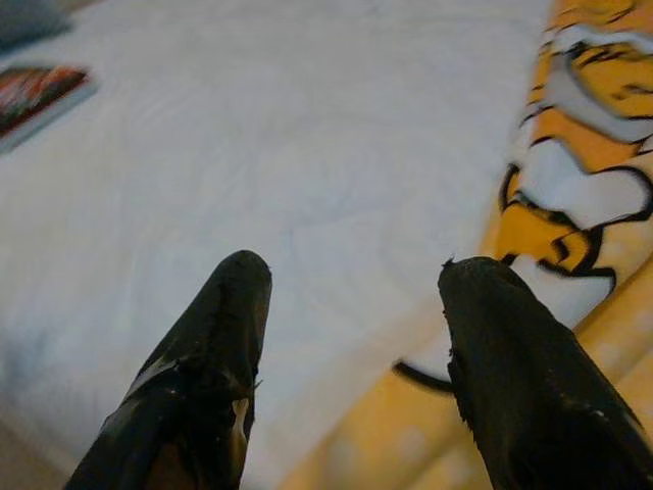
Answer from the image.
Along the camera's depth axis, how much farther is the book at column 36, row 93 than the spot at column 559, row 93? Use cm. 8.4 cm.
What is the depth value of the spot at column 593, row 303? Use cm. 16.7 cm.
Could you estimate how far the spot at column 571, row 71 is from the camera? Use cm. 39.8 cm.
How far is the spot at column 306, row 261 from me, looking through this camera? Use cm. 27.8 cm.
Along the viewing direction, how far away is the spot at column 277, row 207? Use cm. 31.9 cm.
camera to the spot at column 195, row 183 distance pls
Use cm. 35.1 cm.
